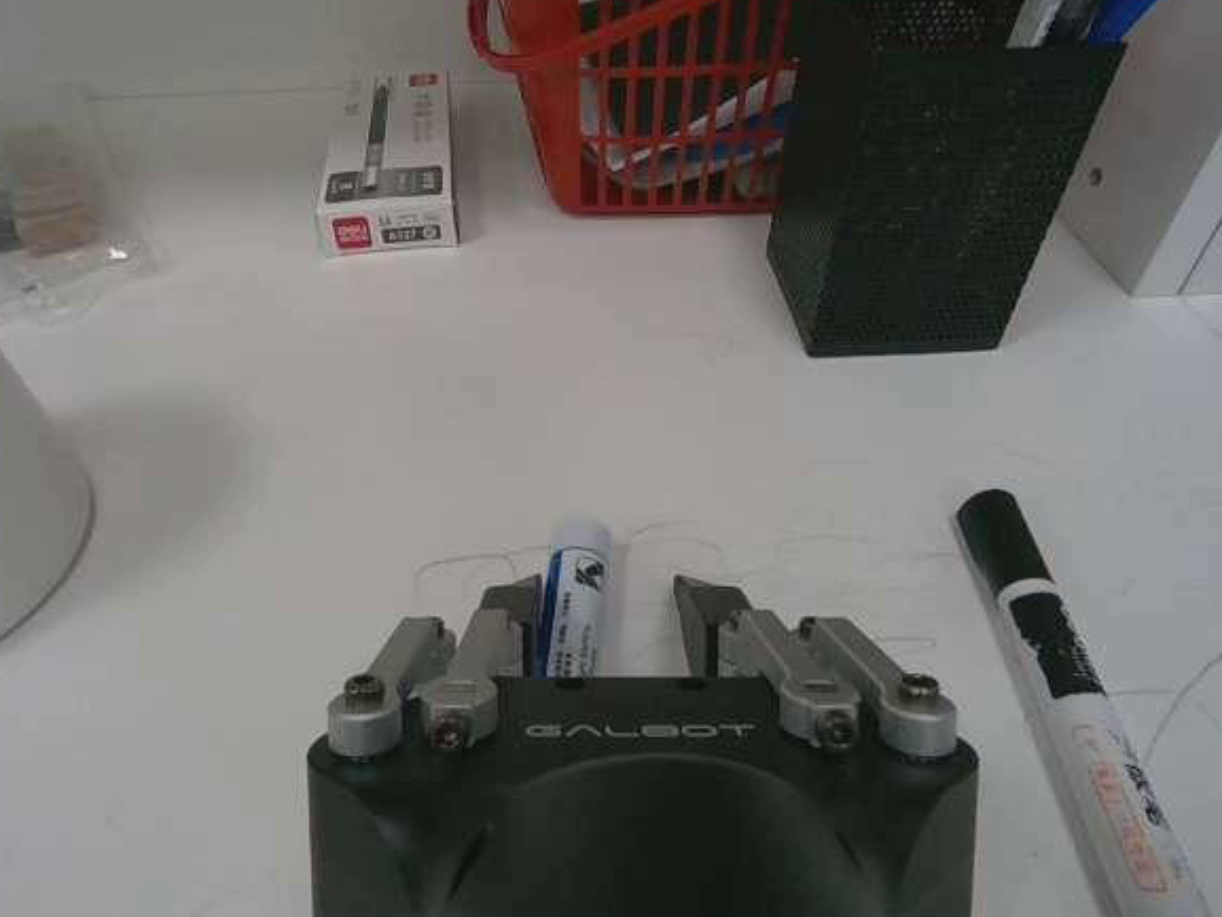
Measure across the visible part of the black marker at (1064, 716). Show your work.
Physical size ≈ 1.9 cm
Edges: (1033, 730), (1109, 697)
Size in pixels = sqrt((1109 - 1033)^2 + (730 - 697)^2) = 83 px
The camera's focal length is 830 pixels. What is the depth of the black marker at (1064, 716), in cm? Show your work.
Depth = focal length * physical size / size in pixels = 830 * 1.9 / 83 = 19.0 cm
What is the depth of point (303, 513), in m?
0.25
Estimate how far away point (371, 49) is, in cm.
47.3
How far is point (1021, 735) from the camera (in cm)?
19.9
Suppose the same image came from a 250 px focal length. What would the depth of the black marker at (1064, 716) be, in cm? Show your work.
Depth = focal length * physical size / size in pixels = 250 * 1.9 / 83 = 5.7 cm
